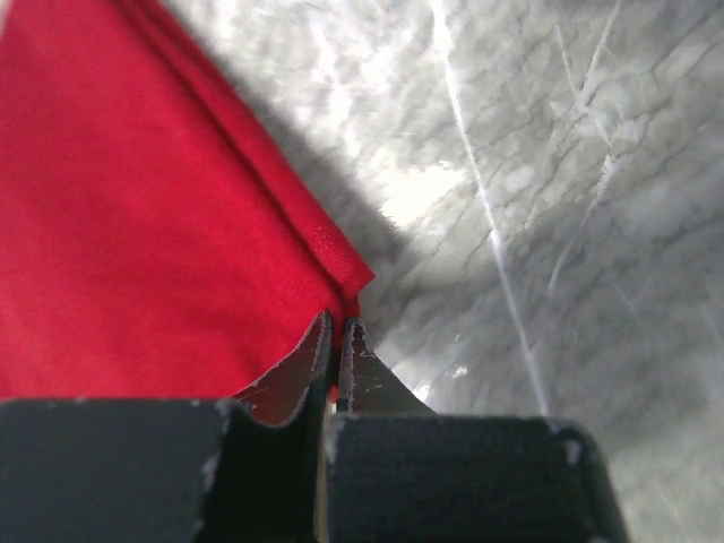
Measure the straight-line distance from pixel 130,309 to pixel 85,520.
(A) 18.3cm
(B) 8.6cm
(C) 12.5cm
(A) 18.3cm
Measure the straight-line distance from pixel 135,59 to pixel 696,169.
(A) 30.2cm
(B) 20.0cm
(B) 20.0cm
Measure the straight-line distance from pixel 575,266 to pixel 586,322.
1.9cm
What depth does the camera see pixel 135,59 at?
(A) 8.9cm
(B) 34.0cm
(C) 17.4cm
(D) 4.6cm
(C) 17.4cm
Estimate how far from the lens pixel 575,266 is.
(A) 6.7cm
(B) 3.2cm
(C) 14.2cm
(C) 14.2cm
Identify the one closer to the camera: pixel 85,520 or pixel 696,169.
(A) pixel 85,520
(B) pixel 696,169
(A) pixel 85,520
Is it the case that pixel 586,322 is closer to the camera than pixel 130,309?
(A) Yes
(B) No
(A) Yes
